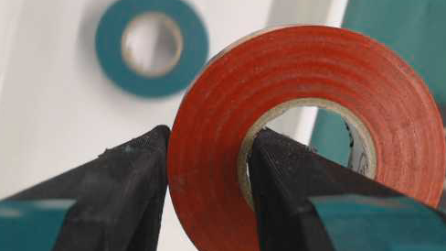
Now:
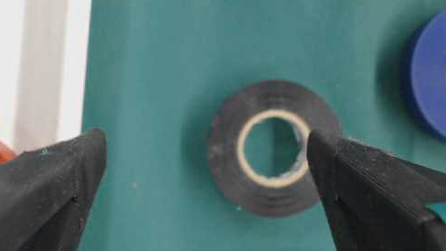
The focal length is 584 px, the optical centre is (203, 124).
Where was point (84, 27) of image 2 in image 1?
hidden
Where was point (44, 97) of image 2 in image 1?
hidden
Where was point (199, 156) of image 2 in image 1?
hidden
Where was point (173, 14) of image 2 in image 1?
[385, 38]
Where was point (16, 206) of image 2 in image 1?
on the gripper
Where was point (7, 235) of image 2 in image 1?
on the gripper
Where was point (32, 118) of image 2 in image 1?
hidden
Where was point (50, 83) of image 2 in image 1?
hidden
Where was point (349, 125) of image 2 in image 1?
out of view
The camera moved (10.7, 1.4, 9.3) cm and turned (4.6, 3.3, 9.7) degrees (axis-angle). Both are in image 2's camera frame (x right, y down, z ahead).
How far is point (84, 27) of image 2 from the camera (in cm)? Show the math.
In image 1: hidden, so can't triangulate
Depth by eye ~ 27.0 cm
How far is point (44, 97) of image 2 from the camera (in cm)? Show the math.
In image 1: hidden, so can't triangulate
Depth by eye ~ 30.6 cm
